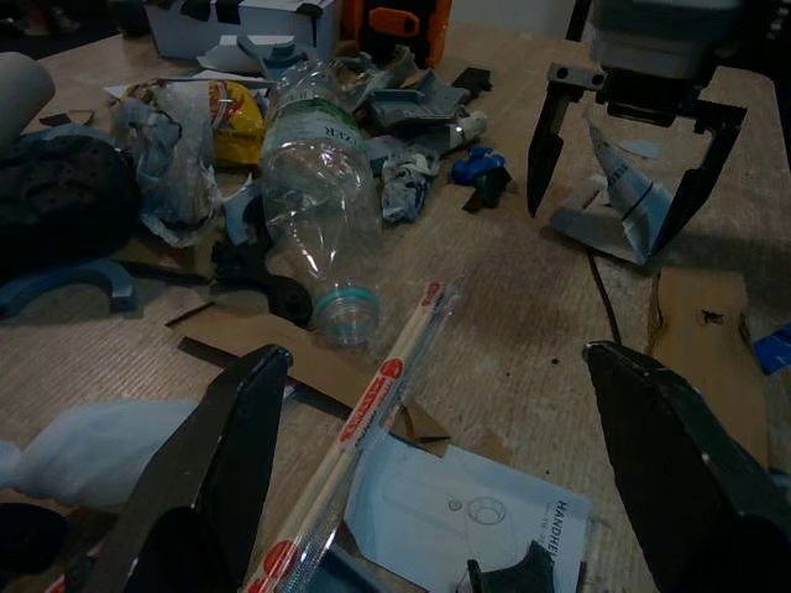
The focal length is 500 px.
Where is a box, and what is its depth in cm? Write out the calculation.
Location: (182, 36)
Edge pixels: (152, 29), (339, 29)
Span in pixels = 339 - 152 = 187 px
Actual span ≈ 17.6 cm
Depth = focal length * actual span / span in pixels = 500 * 17.6 / 187 = 47.1 cm
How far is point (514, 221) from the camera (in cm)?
31.2
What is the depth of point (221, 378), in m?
0.084
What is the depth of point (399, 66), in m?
0.414
